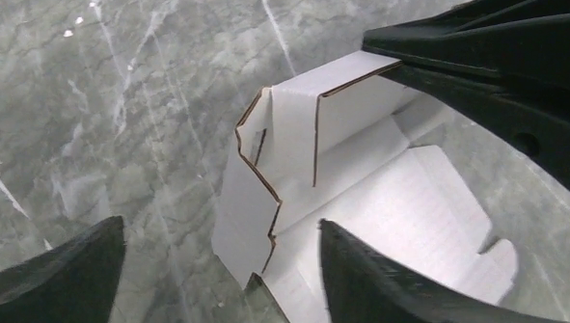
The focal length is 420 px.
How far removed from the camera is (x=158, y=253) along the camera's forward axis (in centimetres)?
18.6

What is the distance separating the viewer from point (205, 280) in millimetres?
191

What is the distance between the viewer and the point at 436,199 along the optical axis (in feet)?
0.899

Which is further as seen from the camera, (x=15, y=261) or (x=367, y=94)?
(x=367, y=94)

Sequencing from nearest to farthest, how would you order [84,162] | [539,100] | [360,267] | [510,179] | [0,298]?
[0,298]
[360,267]
[539,100]
[84,162]
[510,179]

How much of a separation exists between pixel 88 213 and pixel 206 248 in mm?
57

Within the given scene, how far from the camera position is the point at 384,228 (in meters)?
0.247

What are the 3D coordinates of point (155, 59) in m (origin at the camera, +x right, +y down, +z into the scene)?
(-0.071, -0.056, 0.224)

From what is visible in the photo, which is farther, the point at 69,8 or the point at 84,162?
the point at 69,8

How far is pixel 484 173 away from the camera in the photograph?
0.303 m

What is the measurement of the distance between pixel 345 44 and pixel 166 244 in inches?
7.23

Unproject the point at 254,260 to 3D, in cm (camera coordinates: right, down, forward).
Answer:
(-1.2, 3.9, 16.1)

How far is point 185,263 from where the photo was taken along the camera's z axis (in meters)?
0.190

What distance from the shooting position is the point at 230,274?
0.643 feet

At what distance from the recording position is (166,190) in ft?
0.653

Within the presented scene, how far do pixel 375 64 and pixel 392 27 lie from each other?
2.7 centimetres

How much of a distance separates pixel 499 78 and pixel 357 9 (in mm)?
189

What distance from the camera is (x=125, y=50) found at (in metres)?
0.218

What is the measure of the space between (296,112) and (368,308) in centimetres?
7.8

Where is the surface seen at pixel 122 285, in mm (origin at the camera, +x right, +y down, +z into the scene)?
(-72, 55, 174)

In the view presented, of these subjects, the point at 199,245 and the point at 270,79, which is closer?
the point at 199,245

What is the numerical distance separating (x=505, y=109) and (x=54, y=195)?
179 millimetres

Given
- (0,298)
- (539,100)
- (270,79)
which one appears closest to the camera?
(0,298)
